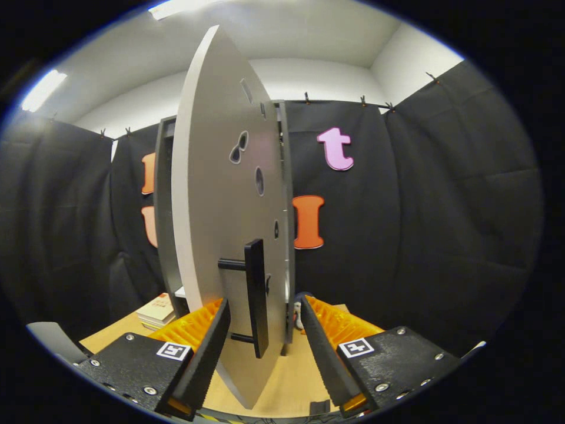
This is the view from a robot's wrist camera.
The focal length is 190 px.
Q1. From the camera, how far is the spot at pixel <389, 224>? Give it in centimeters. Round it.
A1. 91cm

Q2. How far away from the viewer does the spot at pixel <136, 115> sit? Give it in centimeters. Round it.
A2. 105cm

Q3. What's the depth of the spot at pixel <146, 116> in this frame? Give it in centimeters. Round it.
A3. 105cm

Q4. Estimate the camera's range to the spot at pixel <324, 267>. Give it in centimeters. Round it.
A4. 93cm

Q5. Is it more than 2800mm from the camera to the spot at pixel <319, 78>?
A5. no

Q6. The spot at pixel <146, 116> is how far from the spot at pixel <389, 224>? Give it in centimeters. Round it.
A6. 186cm

